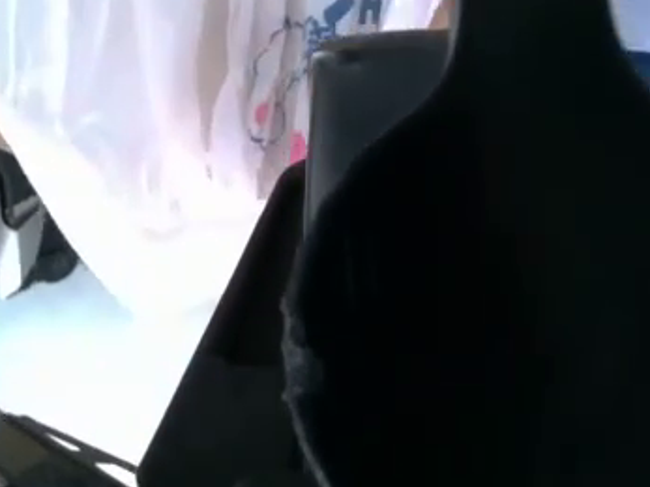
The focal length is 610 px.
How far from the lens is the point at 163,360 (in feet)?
6.450

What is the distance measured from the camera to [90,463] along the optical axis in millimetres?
553

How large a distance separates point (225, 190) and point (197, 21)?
0.329 feet

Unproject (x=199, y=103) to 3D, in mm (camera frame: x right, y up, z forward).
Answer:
(-75, 85, 373)

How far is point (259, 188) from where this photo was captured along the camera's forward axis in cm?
37.2

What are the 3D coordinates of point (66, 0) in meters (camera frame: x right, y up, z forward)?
(-0.118, 0.112, 0.283)

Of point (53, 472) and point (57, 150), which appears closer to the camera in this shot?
point (57, 150)

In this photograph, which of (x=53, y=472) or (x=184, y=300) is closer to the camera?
(x=184, y=300)

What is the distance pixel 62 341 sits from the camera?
229.5 cm

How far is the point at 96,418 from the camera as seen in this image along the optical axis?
2.236 meters

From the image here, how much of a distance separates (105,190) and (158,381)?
1799 millimetres

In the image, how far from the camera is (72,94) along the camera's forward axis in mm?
313

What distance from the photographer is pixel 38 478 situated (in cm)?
55.6

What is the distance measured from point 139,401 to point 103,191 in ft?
6.294

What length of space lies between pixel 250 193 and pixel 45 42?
13.8 centimetres

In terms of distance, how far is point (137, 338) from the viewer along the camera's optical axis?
202.0 cm

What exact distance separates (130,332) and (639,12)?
201.0cm

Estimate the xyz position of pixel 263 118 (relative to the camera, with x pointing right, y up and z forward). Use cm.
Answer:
(-3.6, 7.5, 36.4)

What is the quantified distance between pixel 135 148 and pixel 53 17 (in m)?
0.096

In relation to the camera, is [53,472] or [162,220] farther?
[53,472]

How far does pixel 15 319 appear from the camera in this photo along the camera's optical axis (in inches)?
96.94
